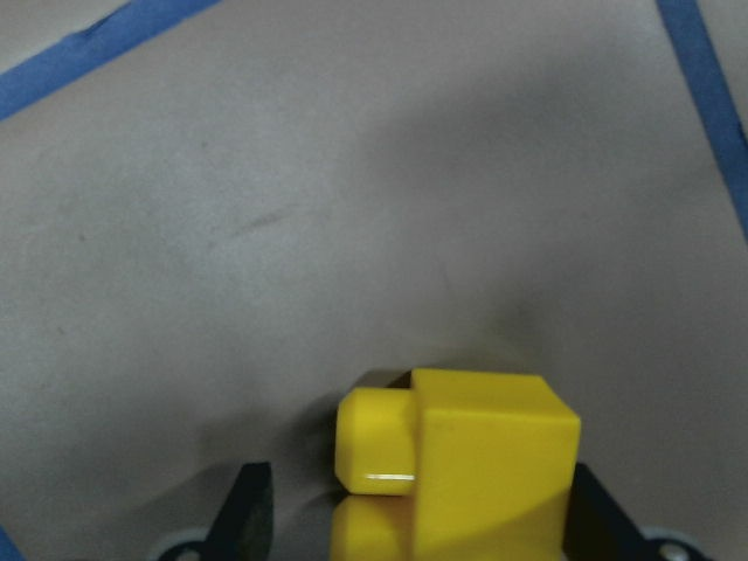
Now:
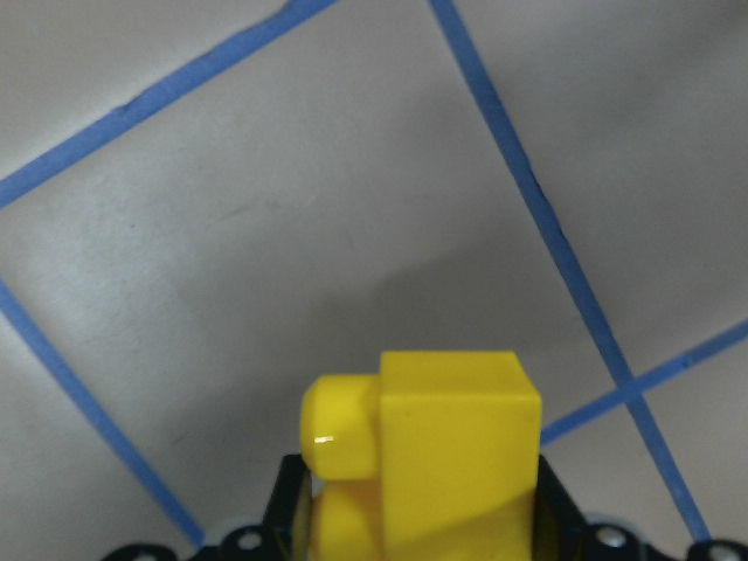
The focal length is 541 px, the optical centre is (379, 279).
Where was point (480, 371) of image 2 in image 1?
moved
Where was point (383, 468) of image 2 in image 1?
moved
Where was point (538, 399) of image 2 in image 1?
moved
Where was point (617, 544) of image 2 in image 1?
on the gripper
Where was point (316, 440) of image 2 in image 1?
moved
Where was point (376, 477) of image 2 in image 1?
moved
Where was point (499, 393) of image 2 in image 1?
moved
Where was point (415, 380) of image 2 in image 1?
moved
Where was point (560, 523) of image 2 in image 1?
on the gripper
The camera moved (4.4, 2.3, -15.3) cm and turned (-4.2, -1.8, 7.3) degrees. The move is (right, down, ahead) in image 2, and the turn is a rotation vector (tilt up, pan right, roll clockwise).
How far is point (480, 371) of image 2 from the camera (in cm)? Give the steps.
Same point in image 1: it moved, so can't triangulate
Estimated depth ≈ 15.1 cm
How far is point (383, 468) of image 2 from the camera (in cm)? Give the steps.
Same point in image 1: it moved, so can't triangulate
Estimated depth ≈ 14.2 cm
